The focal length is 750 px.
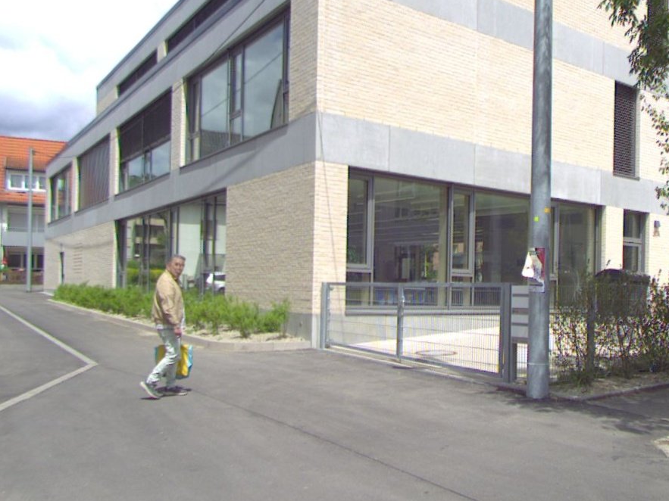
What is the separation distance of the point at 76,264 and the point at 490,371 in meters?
30.1

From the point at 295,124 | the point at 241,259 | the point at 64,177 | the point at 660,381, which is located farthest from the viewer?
the point at 64,177

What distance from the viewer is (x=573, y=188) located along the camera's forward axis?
20.0 meters

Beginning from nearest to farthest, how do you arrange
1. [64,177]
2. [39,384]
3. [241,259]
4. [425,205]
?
[39,384] < [241,259] < [425,205] < [64,177]

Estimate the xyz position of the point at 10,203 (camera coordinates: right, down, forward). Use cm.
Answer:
(-2319, -315, 5560)

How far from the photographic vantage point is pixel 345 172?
1541 cm

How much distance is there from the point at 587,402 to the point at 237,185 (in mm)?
11978

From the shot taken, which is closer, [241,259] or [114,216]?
[241,259]

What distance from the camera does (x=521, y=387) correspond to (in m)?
9.49

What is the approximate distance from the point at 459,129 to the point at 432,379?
27.7 ft

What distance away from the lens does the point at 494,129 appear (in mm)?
18131

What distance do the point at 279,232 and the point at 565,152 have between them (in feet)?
27.4

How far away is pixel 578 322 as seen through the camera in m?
9.29

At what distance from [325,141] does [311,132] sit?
1.13 feet

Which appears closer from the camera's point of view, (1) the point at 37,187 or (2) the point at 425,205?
(2) the point at 425,205

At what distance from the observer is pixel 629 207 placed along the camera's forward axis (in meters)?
22.1

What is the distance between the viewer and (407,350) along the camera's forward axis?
44.8 ft

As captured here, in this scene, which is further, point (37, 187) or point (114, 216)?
point (37, 187)

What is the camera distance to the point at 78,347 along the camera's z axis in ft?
49.5

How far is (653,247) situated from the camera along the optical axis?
2235 cm

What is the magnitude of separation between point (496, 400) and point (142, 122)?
70.9 feet

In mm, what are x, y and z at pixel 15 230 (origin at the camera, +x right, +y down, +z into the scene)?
(-22358, -1304, 54410)

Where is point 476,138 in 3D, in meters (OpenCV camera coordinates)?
(3.37, -2.56, 17.80)
